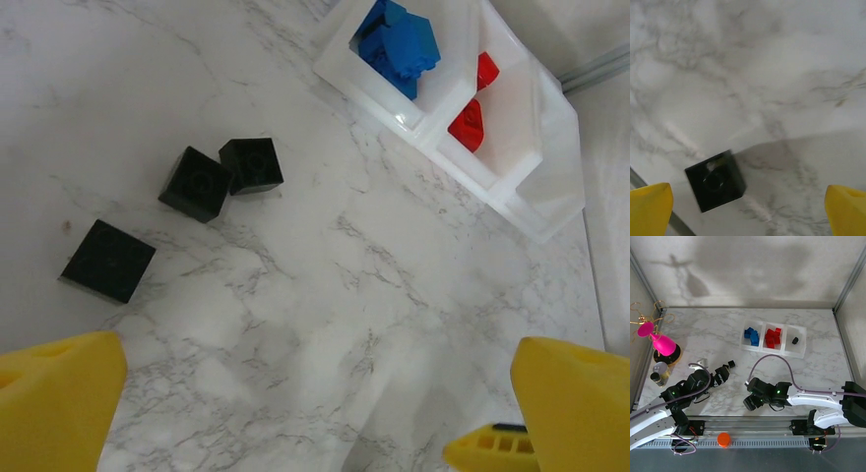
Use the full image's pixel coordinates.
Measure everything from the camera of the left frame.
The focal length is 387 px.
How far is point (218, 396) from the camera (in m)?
0.22
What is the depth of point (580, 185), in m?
0.46
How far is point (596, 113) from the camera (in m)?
0.74
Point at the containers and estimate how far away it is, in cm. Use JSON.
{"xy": [345, 69], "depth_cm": 29.8}
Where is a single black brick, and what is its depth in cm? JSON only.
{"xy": [109, 260], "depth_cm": 18.6}
